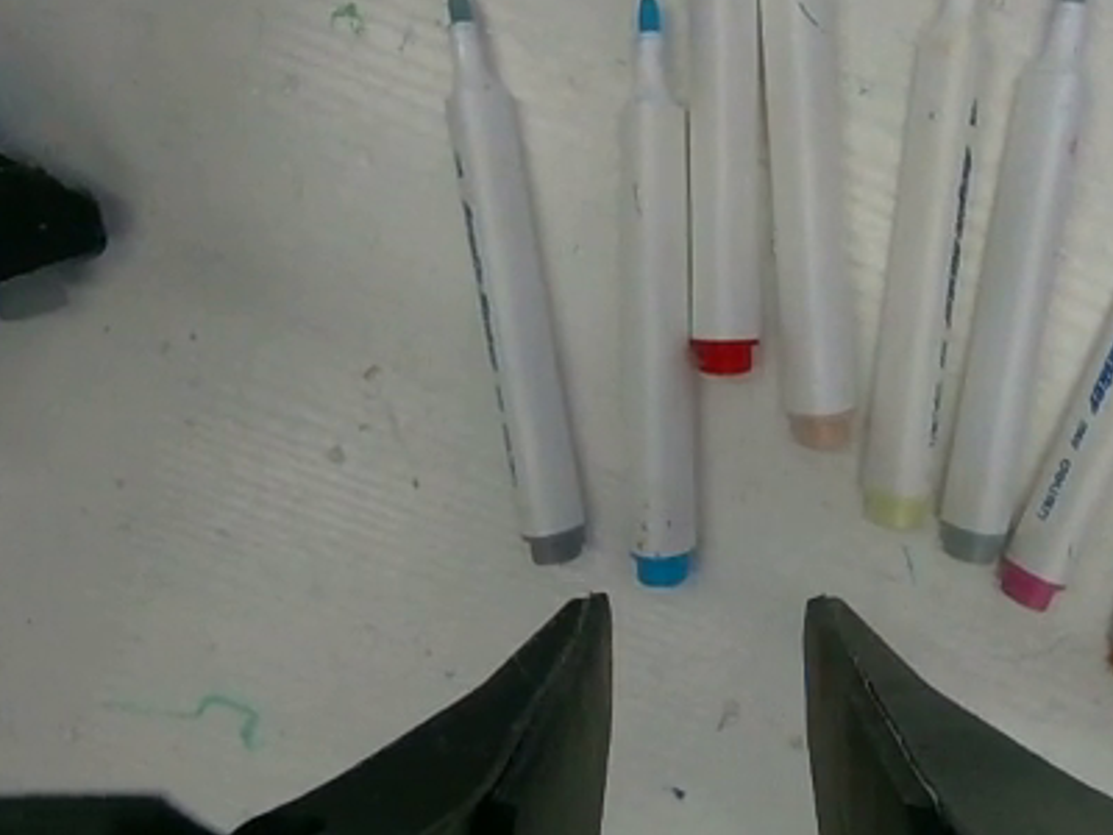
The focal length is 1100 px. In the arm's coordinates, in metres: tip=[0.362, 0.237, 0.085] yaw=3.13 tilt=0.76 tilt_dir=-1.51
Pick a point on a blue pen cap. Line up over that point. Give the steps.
Blue pen cap: at (658, 574)
Spot straight below the gripper: (734, 487)
Offset right in the image: about -0.015 m
Offset up in the image: about -0.017 m
Image right, in the arm's axes = (cos(yaw), sin(yaw)) = (cos(3.13), sin(3.13)) = (-1.000, 0.012)
Image up, in the arm's axes = (-sin(yaw), cos(yaw)) = (-0.012, -1.000)
Move = offset right * image right + offset up * image up = -0.015 * (-1.000, 0.012) + (-0.017) * (-0.012, -1.000) = (0.015, 0.017) m
Target = tip + move = (0.362, 0.237) + (0.015, 0.017) = (0.377, 0.254) m
Distance to move = sqrt(0.015^2 + 0.017^2) = 0.023 m
Lined up before the move (within 0.02 m)? 0.023 >= 0.02, so no
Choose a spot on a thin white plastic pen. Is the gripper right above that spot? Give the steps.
Thin white plastic pen: at (1036, 173)
Spot straight below the gripper: (734, 487)
Offset right in the image: about 0.055 m
Offset up in the image: about 0.060 m
Image right, in the arm's axes = (cos(yaw), sin(yaw)) = (cos(3.13), sin(3.13)) = (-1.000, 0.012)
Image up, in the arm's axes = (-sin(yaw), cos(yaw)) = (-0.012, -1.000)
Move = offset right * image right + offset up * image up = 0.055 * (-1.000, 0.012) + 0.060 * (-0.012, -1.000) = (-0.056, -0.059) m
Target = tip + move = (0.362, 0.237) + (-0.056, -0.059) = (0.306, 0.178) m
Distance to move = sqrt((-0.056)^2 + (-0.059)^2) = 0.081 m
Lined up (within 0.02 m)? 0.081 >= 0.02, so no
